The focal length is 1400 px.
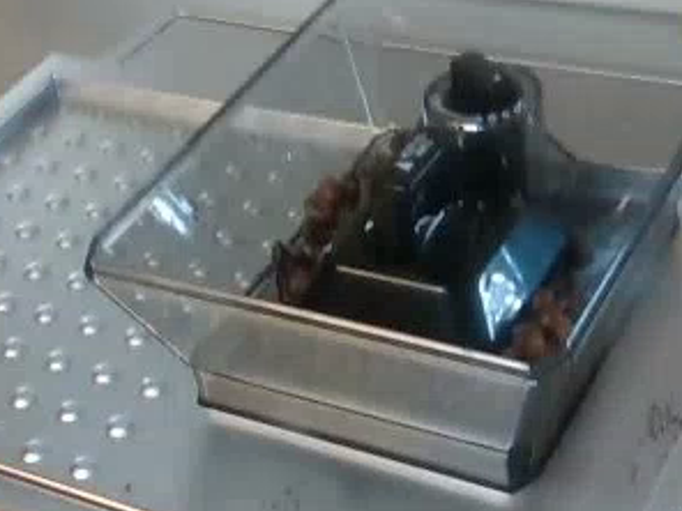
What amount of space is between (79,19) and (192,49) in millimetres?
1080

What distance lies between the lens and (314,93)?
47.0cm

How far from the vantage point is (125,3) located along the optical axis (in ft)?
5.136

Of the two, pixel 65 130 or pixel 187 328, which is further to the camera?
pixel 65 130

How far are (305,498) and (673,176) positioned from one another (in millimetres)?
126

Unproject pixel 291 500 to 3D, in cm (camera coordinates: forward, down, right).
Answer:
(36.9, 6.5, -1.3)

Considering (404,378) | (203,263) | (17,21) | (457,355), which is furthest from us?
(17,21)

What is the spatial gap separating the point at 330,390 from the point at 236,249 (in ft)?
0.277

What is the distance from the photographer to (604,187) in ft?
1.410

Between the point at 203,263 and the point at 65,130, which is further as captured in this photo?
the point at 65,130

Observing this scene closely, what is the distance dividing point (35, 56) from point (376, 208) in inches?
53.86

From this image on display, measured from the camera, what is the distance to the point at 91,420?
40.4 cm

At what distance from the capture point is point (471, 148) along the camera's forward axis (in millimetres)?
404

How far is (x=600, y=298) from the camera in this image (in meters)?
0.336

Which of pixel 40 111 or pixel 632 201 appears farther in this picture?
pixel 40 111

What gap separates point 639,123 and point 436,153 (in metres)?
0.080

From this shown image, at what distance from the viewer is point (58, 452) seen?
394 millimetres

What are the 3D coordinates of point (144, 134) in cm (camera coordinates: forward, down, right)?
(53.5, -4.6, -7.4)

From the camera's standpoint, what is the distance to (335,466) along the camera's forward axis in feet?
1.241

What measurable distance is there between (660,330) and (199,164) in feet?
0.464

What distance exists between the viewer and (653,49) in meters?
0.445

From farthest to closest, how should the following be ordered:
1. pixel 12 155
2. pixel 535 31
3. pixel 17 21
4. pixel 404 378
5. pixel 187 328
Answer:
1. pixel 17 21
2. pixel 12 155
3. pixel 535 31
4. pixel 187 328
5. pixel 404 378

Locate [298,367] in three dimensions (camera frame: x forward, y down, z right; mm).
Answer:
(365, 29, -11)
